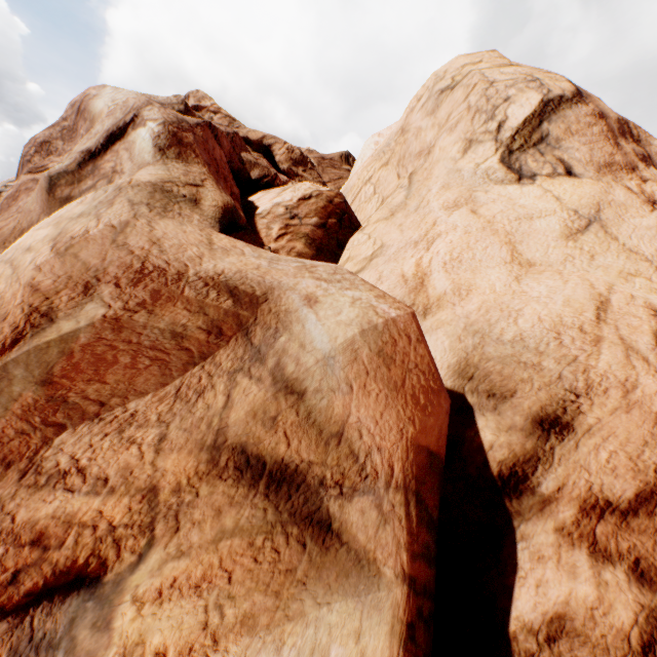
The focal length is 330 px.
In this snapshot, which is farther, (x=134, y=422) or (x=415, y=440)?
(x=134, y=422)

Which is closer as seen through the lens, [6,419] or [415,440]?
[415,440]

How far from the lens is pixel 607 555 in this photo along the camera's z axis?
3.33 metres

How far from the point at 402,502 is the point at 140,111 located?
30.0 ft

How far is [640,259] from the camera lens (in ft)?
18.5

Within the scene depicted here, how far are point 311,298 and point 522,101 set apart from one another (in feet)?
28.1

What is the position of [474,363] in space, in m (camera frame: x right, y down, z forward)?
(2.05, 0.50, 4.60)

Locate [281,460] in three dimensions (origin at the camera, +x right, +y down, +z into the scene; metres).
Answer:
(-0.49, 1.39, 3.47)

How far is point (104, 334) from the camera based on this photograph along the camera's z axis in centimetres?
397

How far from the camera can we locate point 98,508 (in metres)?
3.32

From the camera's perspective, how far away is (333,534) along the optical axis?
321cm

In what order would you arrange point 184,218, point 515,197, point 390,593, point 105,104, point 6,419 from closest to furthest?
point 390,593 < point 6,419 < point 184,218 < point 515,197 < point 105,104

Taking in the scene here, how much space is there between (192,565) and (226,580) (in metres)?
0.35

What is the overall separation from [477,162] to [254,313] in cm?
702

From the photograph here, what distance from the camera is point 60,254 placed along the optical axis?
415cm

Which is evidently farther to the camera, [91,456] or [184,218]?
[184,218]

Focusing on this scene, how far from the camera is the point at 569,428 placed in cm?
384

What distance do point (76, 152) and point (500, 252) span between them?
920cm

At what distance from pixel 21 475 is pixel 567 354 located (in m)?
6.54

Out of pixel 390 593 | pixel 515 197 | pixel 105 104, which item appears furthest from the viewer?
pixel 105 104

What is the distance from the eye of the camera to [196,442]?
3625mm

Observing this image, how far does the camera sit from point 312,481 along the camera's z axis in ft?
11.1

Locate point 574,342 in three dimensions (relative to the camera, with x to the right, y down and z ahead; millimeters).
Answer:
(3286, 185, 4391)
